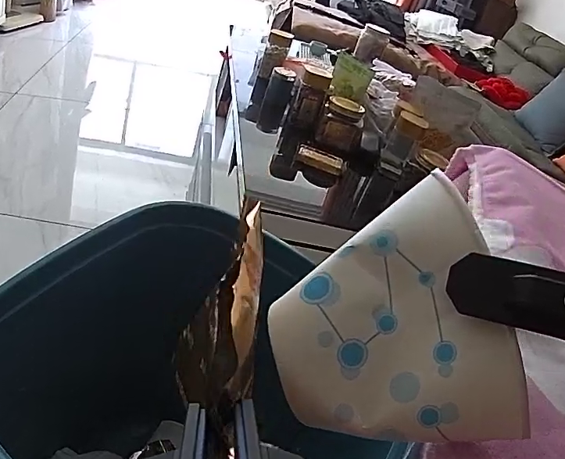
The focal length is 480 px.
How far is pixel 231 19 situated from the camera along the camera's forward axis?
333.2 cm

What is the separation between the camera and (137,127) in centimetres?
166.7

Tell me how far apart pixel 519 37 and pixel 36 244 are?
2738 millimetres

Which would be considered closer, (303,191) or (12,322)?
(12,322)

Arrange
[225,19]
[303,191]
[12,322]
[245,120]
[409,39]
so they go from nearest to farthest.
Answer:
[12,322]
[303,191]
[245,120]
[409,39]
[225,19]

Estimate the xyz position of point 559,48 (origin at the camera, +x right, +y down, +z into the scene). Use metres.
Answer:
(1.524, -1.021, 2.181)

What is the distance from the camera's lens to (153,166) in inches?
58.65

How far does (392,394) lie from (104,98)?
1889 mm

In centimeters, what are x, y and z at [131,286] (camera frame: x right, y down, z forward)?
(-8.1, 3.0, 25.0)

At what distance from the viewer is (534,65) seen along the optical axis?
2.257m

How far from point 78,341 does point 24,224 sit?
1.020 m

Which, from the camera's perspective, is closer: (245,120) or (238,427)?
(238,427)

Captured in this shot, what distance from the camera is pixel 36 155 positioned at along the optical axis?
52.74 inches

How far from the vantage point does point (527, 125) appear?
1971 millimetres

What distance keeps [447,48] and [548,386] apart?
270.8cm

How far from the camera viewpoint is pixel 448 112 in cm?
103.0

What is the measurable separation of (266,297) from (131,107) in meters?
1.710

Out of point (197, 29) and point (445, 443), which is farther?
point (197, 29)

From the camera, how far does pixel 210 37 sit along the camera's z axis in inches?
111.03

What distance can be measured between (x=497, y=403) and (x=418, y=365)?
26 millimetres

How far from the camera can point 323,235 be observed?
31.66 inches

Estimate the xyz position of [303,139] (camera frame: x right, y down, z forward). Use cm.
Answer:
(4.7, -19.3, 102.3)

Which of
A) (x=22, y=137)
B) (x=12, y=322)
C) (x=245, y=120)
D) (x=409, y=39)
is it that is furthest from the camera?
(x=409, y=39)
